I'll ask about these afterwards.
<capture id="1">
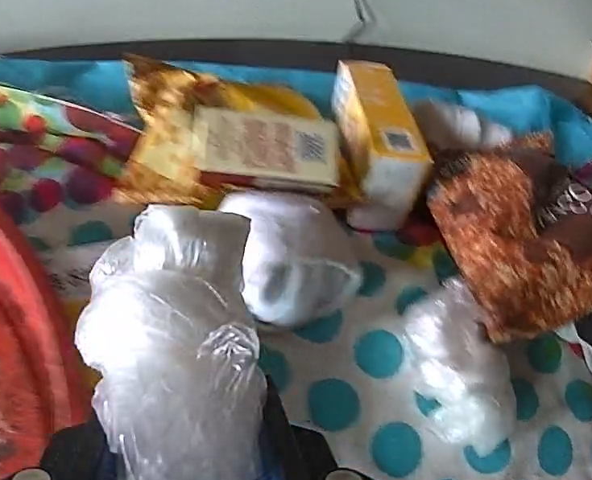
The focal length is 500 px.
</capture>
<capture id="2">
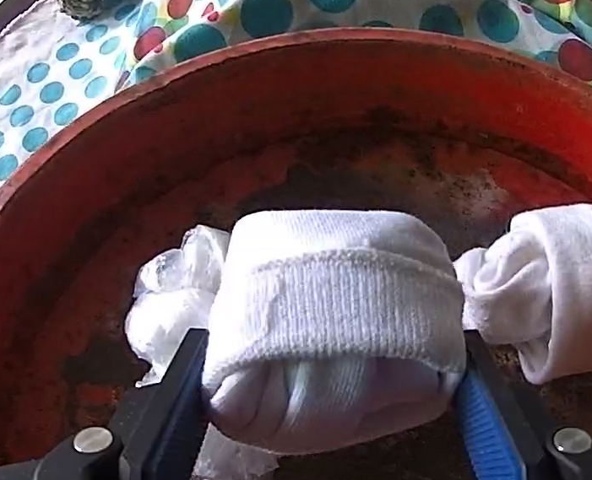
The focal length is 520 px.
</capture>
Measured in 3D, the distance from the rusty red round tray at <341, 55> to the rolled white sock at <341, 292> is 4.7 in.
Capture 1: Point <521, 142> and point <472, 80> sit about 6.4 in from each other.
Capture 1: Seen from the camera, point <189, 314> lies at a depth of 4.1 in.
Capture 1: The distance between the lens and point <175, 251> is 4.5 in.
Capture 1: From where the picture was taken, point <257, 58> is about 14.2 in away.
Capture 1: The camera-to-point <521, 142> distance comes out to 10.5 in.
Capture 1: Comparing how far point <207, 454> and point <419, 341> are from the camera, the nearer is point <207, 454>.
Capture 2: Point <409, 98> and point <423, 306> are 4.9 in apart.
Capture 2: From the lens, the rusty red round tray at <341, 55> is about 7.3 in away.
